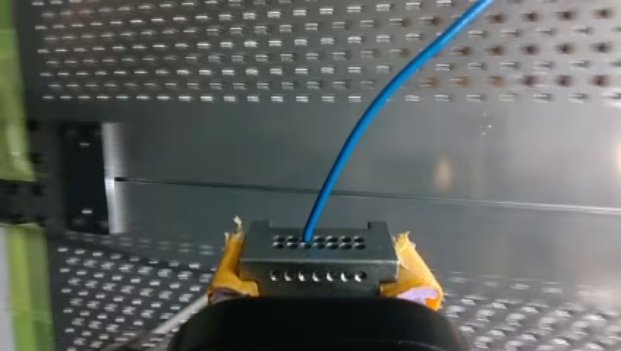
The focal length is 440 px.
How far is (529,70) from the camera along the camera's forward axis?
28.1 centimetres

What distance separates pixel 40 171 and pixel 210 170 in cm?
17.6

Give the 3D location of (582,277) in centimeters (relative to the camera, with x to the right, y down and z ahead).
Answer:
(17.6, 5.8, 28.8)

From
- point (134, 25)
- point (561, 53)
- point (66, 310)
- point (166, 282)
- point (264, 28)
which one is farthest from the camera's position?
point (66, 310)

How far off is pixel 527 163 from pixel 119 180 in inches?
12.77

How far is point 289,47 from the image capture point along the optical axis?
32.4 centimetres

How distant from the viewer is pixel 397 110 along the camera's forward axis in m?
0.308

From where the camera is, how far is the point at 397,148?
0.312 metres

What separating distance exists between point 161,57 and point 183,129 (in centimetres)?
6.0

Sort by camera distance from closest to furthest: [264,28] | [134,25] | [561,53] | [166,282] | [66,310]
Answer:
[561,53] → [264,28] → [134,25] → [166,282] → [66,310]

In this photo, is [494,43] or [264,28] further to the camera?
[264,28]

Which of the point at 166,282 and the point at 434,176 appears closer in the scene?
the point at 434,176

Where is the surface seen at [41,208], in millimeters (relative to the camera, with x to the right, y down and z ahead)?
(-253, 19, 415)

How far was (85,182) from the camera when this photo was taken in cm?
39.2

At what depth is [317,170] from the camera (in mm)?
331

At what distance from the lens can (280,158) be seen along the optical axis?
1.111 feet

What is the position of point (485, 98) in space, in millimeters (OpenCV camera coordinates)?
(114, -59, 290)

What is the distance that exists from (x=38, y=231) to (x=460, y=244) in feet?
1.247

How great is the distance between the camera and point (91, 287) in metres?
0.411

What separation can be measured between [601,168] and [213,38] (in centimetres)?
28.4

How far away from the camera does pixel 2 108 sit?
40.9cm

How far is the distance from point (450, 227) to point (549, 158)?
3.02 inches
